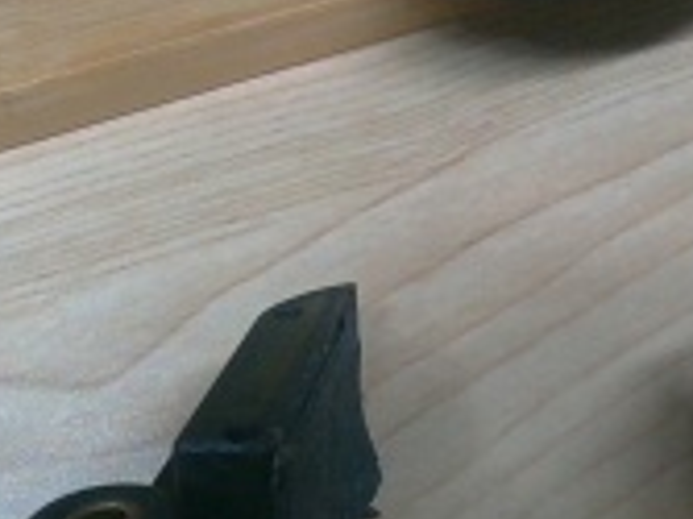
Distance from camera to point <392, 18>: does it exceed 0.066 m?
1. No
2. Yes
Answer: 2. Yes
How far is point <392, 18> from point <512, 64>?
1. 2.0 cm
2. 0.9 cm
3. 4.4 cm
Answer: 1. 2.0 cm
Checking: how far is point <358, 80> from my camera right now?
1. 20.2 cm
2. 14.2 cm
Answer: 2. 14.2 cm
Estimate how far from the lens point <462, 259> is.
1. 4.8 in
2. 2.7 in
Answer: 1. 4.8 in
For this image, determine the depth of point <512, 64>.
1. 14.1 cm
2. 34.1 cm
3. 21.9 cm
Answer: 1. 14.1 cm
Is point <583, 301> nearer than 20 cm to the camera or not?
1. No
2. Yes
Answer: 2. Yes
